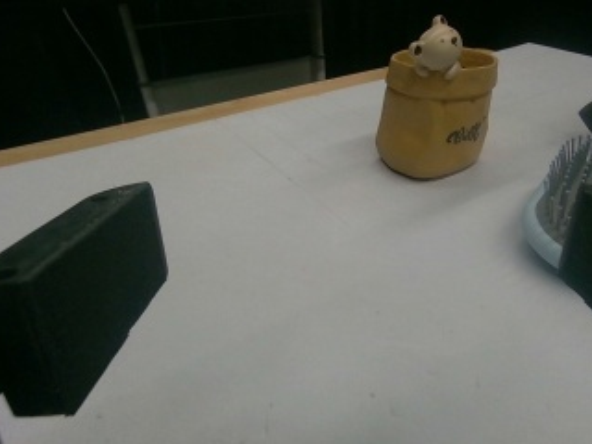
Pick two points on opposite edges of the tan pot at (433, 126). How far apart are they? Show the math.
True size ≈ 7.6 cm
Edges: (384, 103), (488, 120)
Size in the image = sqrt((488 - 384)^2 + (120 - 103)^2) = 105 px
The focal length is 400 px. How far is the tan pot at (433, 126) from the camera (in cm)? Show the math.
Depth = focal length * true size / size in the image = 400 * 7.6 / 105 = 29.0 cm
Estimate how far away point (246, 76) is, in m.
1.727
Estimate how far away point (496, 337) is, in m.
0.180
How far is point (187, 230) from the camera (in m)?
0.248
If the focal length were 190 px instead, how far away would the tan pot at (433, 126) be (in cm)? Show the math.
Depth = focal length * true size / size in the image = 190 * 7.6 / 105 = 13.8 cm
